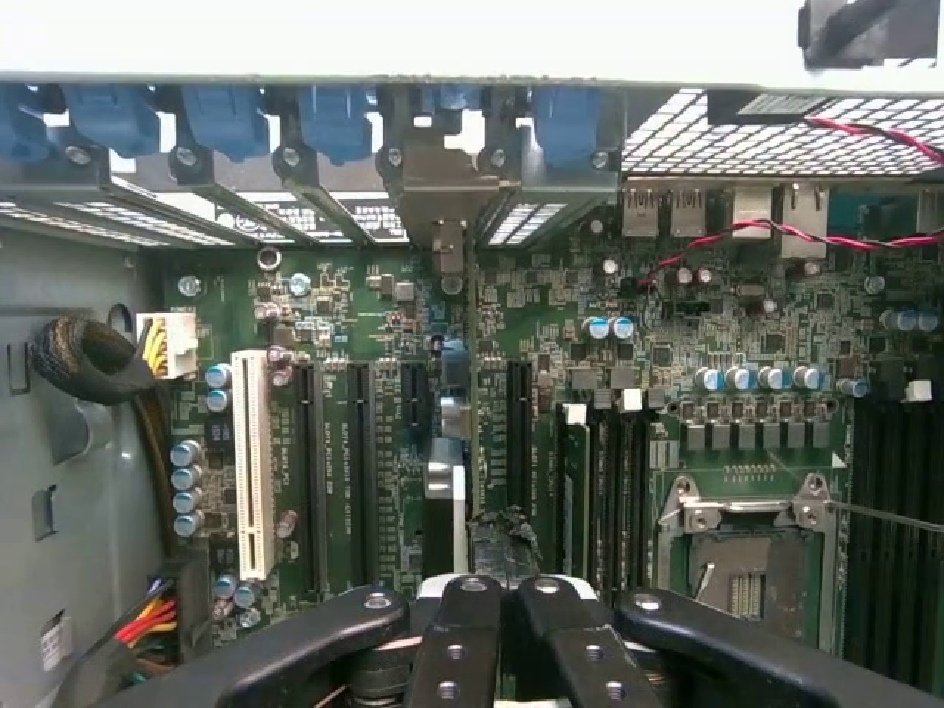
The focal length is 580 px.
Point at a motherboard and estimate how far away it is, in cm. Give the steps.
Location: (643, 419)
Opposite edges: (175, 419), (855, 431)
Span in the image = sqrt((855 - 175)^2 + (431 - 419)^2) = 680 px
Actual span ≈ 27.2 cm
Distance from the camera = focal length * actual span / span in the image = 580 * 27.2 / 680 = 23.2 cm
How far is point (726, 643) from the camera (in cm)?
8.9
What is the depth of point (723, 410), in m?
0.232
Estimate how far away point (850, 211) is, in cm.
22.4
